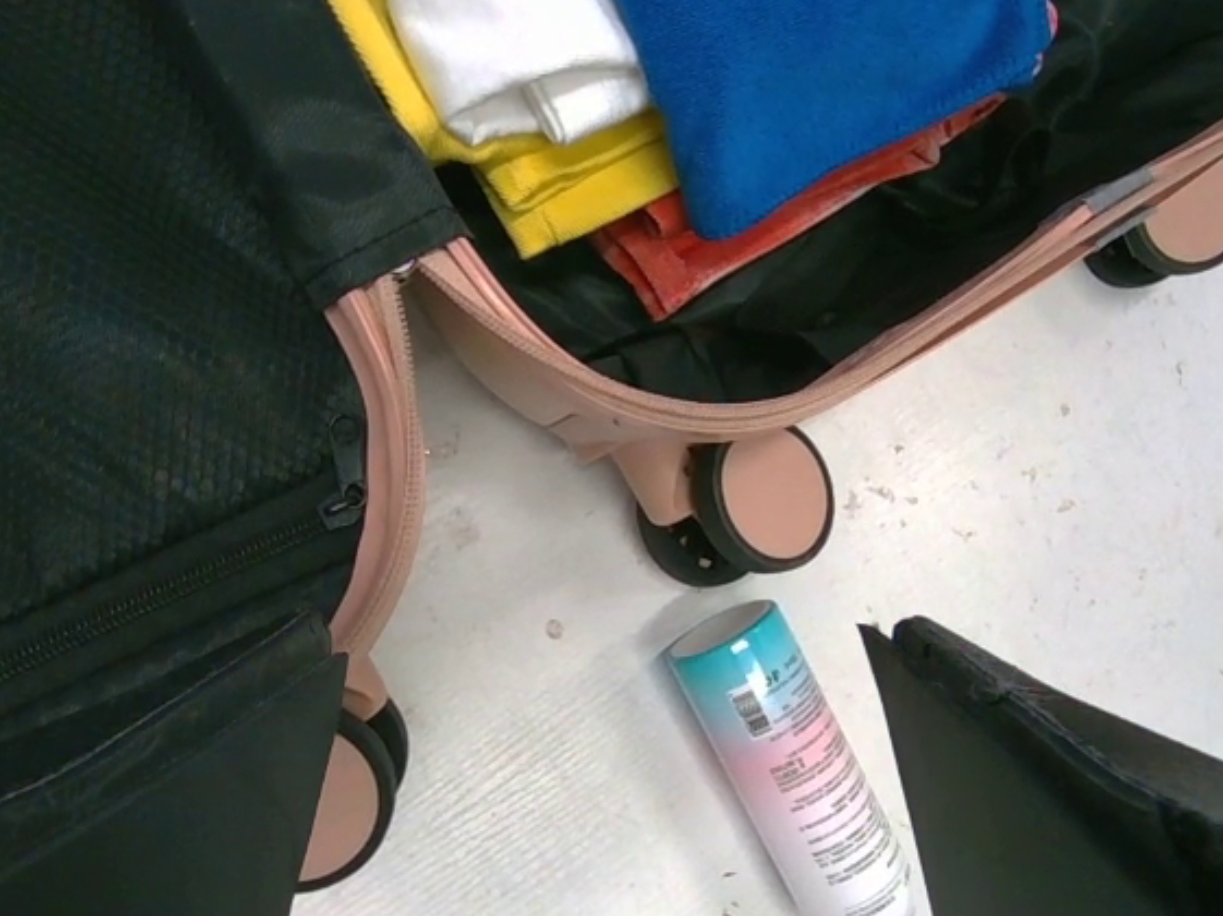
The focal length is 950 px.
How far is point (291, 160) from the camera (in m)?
0.219
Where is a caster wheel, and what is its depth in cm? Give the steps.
Pixel: (354, 818)
Edge pixels: (335, 882), (374, 732)
Size in the image = sqrt((374 - 335)^2 + (882 - 732)^2) = 155 px
Real size: about 4.4 cm
Depth = focal length * real size / size in the image = 950 * 4.4 / 155 = 27.0 cm
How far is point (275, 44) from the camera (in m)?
0.220
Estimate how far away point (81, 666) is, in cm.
22.5
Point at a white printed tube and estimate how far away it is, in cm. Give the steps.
Pixel: (737, 661)
Edge pixels: (757, 832), (863, 777)
Size in the image = sqrt((863 - 757)^2 + (832 - 777)^2) = 119 px
Real size: about 4.3 cm
Depth = focal length * real size / size in the image = 950 * 4.3 / 119 = 34.3 cm
